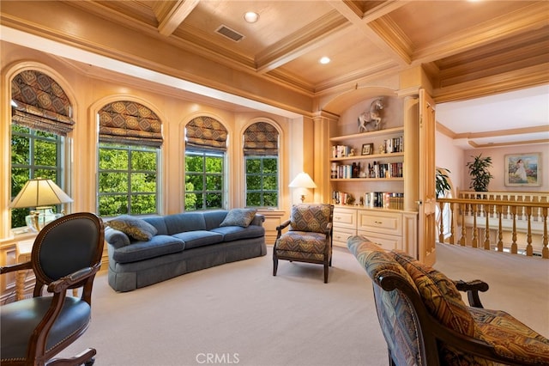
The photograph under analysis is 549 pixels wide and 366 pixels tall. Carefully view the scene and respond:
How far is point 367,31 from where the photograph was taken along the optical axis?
274 cm

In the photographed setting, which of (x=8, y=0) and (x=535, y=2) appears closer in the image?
(x=8, y=0)

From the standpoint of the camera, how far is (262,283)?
9.93ft

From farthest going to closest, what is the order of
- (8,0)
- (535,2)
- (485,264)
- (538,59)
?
(485,264), (538,59), (535,2), (8,0)

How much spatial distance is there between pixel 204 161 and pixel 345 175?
2721 mm

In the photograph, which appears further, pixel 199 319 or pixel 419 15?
pixel 419 15

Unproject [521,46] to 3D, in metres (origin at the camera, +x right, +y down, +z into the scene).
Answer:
(3.13, -1.72, 3.15)

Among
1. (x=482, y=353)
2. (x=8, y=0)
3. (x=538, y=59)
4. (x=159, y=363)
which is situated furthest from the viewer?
(x=538, y=59)

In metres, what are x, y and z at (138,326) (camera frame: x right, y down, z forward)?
(-1.15, 1.22, 2.11)

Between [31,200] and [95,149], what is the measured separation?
54.5 inches

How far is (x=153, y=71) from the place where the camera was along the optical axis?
293cm

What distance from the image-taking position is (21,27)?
211cm

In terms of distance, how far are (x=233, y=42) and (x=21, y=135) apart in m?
2.68

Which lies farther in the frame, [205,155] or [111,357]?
[205,155]

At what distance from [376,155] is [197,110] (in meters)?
3.28

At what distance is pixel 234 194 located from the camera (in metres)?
4.98

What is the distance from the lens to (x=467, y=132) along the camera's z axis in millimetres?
7207

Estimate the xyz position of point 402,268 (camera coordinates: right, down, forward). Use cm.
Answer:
(53, 35, 102)

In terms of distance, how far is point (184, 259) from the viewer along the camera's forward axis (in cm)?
332

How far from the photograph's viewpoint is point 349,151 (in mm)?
4891

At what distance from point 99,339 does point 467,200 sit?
18.1 ft

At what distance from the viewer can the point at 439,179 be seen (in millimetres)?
5164

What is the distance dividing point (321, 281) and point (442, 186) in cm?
378
